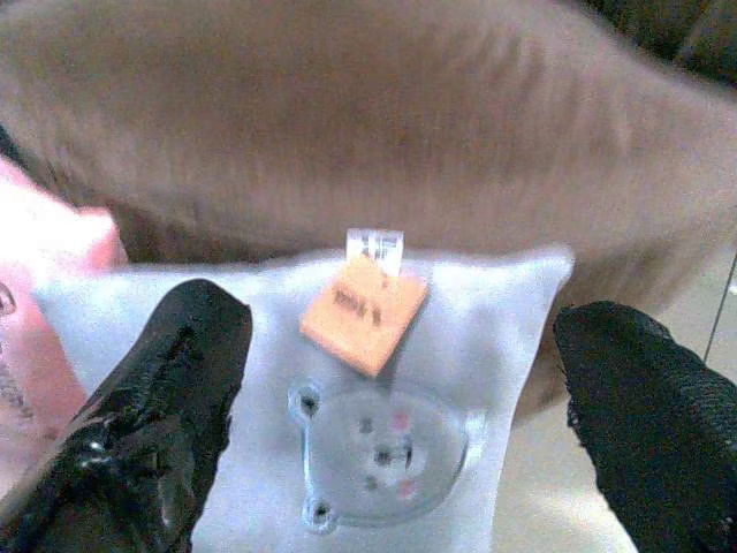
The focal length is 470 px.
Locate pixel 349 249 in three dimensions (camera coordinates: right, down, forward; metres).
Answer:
(-0.009, -0.011, 0.228)

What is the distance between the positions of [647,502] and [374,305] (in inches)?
5.75

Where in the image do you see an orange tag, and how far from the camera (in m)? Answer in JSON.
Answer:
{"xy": [363, 301], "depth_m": 0.212}

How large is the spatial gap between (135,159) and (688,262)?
38.2 cm

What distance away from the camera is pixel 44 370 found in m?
0.304

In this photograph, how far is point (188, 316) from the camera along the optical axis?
0.267 feet

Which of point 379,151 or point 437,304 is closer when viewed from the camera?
point 437,304

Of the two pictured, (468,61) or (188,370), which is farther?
(468,61)

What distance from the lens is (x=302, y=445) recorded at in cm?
21.5

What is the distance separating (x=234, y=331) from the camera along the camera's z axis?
9.3 centimetres

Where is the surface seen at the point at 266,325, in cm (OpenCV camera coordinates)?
(-4.7, 2.5, 21.5)

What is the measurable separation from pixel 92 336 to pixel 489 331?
20.1 centimetres

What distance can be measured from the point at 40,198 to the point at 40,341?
0.327 feet

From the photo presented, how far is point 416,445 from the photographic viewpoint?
210mm

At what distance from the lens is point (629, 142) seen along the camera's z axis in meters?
0.291

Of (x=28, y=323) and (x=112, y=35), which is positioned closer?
(x=28, y=323)

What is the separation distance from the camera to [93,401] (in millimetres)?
62

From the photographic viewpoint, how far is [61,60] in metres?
0.357
